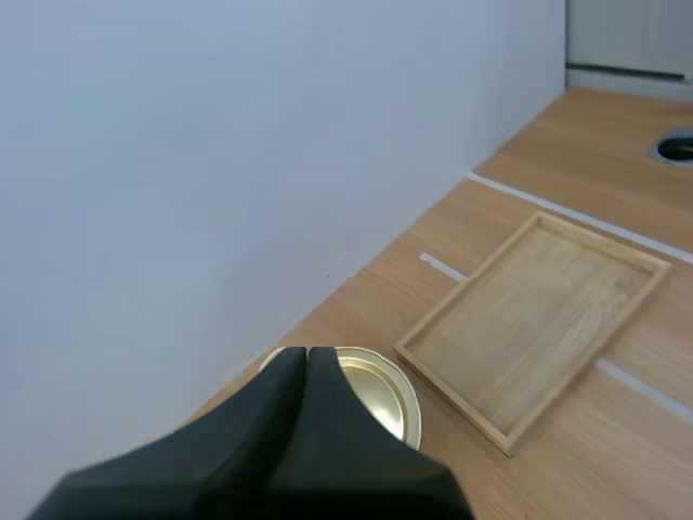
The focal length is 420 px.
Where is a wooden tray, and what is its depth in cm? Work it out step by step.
Location: (506, 341)
Opposite edges: (481, 266), (590, 361)
Size in the image = √((590 - 481)² + (361 - 266)²) = 145 px
Actual size ≈ 17.3 cm
Depth = focal length · actual size / size in the image = 420 · 17.3 / 145 = 50.1 cm
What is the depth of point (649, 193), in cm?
54.2
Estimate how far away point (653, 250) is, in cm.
48.4
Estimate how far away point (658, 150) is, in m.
0.59
